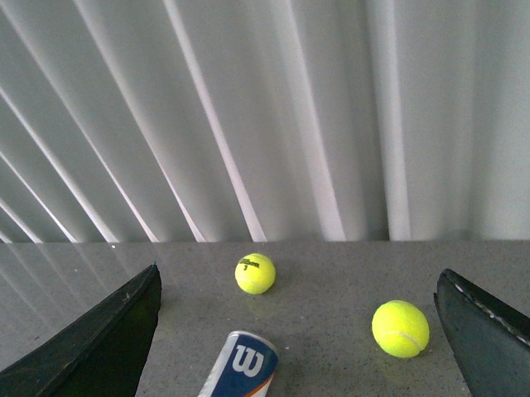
### What three-part shift, in the hand's frame, reaches the can at x=243, y=368? Answer in cm. Number only. Positive means right and down and forward.
(-3.4, +29.5, +16.2)

### What three-part shift, in the hand's frame, reaches the tennis ball at x=400, y=326? Answer in cm. Number only. Use signs: + is right and down and forward.
(+15.1, +25.2, +18.7)

